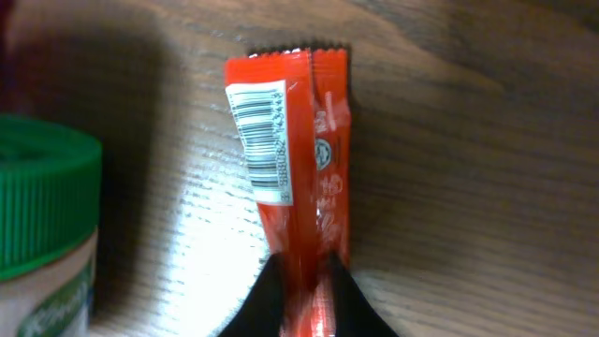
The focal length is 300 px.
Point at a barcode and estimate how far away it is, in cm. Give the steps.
Pixel: (256, 99)
Edge pixels: (255, 83), (262, 202)
Size in the image = sqrt((262 - 255)^2 + (202 - 83)^2) = 119 px
Real size: about 3.4 cm
Distance from the camera = focal length * real size / size in the image = 300 * 3.4 / 119 = 8.6 cm
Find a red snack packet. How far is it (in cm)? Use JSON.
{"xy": [285, 87], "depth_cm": 8.3}
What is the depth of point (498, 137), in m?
0.09
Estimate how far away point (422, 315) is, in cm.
9.9
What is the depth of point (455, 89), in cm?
8.6
